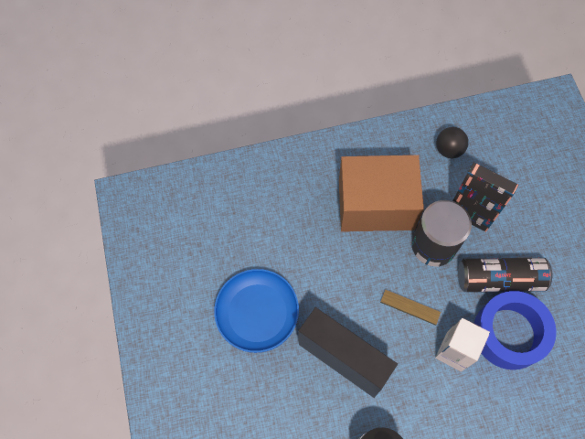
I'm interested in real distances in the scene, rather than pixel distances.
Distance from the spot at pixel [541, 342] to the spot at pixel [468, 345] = 135 mm
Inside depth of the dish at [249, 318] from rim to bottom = 20 mm
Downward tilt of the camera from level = 69 degrees
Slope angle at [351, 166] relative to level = 0 degrees
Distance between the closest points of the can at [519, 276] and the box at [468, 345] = 65 mm
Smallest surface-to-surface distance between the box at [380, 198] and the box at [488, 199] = 56 mm
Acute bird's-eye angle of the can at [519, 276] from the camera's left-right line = 0 degrees
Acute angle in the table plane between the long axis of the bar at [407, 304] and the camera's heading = 63 degrees
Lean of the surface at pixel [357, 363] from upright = 90 degrees
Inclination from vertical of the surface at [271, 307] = 90 degrees
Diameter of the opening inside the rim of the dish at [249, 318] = 128 mm
